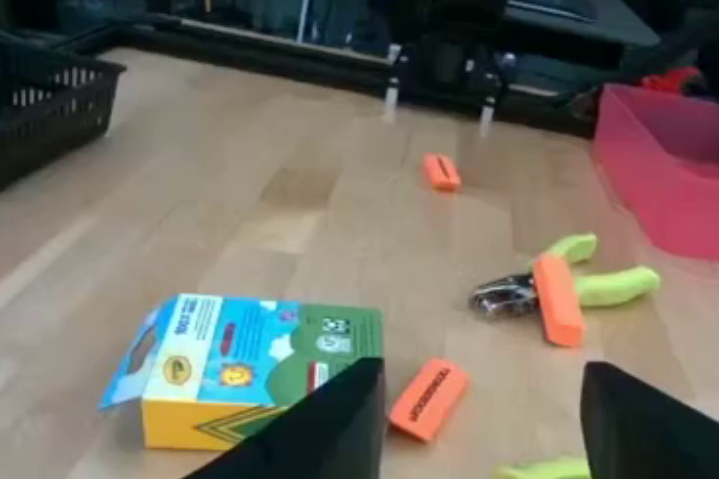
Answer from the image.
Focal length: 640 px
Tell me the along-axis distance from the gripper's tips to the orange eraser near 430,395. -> 166 millimeters more.
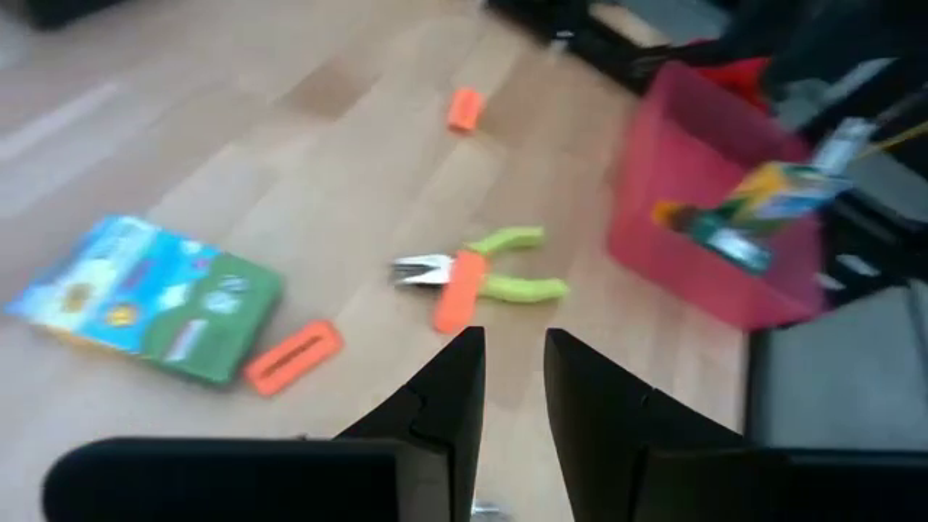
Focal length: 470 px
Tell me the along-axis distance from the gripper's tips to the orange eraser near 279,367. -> 148 millimeters more.
